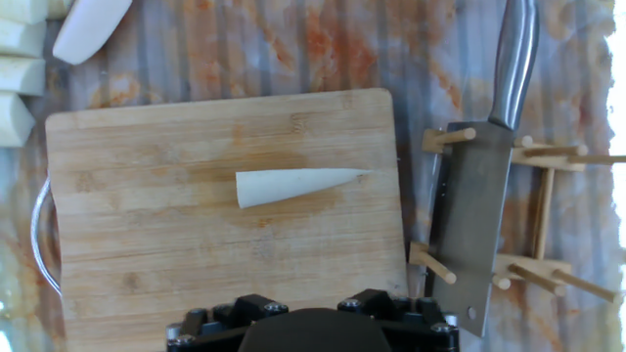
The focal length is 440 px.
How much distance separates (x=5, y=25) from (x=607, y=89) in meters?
0.582

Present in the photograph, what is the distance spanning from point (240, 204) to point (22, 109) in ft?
0.753

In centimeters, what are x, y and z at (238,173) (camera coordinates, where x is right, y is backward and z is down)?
(-7.2, -40.2, -0.8)

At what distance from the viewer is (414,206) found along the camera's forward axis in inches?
17.58

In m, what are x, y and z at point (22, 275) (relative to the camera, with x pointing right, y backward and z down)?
(-0.297, -0.446, 0.094)

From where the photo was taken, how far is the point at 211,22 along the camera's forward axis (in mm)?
443

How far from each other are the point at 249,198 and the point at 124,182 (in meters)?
0.126

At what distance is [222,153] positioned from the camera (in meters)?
0.428

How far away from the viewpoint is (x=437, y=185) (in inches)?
17.48

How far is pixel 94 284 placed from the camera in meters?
0.429

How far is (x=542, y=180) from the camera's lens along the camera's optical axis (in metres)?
0.443

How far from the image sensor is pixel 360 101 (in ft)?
1.407

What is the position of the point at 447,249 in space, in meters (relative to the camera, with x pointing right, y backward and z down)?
(0.121, -0.411, 0.063)

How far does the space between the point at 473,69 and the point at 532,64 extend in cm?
9.3

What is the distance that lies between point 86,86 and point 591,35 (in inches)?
20.02

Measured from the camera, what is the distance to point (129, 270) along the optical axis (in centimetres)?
42.9

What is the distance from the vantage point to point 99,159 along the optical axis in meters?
0.428

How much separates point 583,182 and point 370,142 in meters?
0.221
